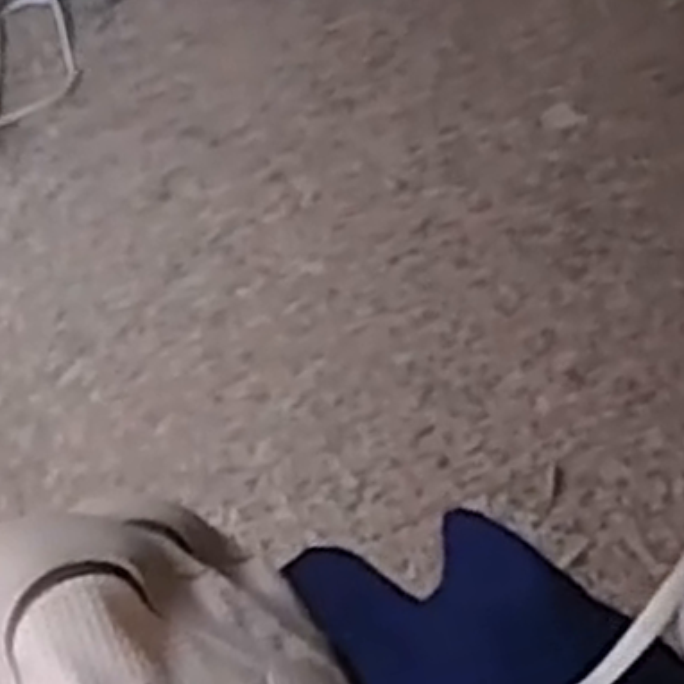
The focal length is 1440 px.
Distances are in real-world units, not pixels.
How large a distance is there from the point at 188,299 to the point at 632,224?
14.67 inches

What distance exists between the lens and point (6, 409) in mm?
1080

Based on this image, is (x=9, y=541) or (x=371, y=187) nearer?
(x=9, y=541)

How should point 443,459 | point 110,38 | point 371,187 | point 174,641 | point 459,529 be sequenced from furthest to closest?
point 110,38 > point 371,187 > point 443,459 > point 459,529 > point 174,641

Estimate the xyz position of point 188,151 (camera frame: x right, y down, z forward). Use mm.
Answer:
(-131, -164, 1242)

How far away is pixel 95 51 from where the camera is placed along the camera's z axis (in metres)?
1.330

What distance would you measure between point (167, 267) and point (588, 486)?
38.4 cm

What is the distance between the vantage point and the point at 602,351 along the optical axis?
1112 millimetres

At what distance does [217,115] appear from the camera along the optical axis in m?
1.265

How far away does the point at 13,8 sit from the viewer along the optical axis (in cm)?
135.7

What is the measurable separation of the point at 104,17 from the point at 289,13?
17.3cm

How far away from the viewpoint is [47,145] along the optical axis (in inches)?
49.28

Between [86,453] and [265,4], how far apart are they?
514 mm

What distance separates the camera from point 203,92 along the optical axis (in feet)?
4.223

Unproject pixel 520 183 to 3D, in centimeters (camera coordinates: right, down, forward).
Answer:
(15.3, -13.6, 122.8)

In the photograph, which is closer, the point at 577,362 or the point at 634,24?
the point at 577,362

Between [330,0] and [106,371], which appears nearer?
[106,371]

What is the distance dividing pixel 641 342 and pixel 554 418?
10.4 cm

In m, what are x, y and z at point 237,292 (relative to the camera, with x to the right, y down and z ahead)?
(-0.084, -0.040, 1.159)

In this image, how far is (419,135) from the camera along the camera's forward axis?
125.2cm

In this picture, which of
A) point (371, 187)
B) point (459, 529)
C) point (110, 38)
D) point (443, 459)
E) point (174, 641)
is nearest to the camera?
point (174, 641)

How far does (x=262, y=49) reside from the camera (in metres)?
1.318

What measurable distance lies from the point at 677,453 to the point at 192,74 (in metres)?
0.561
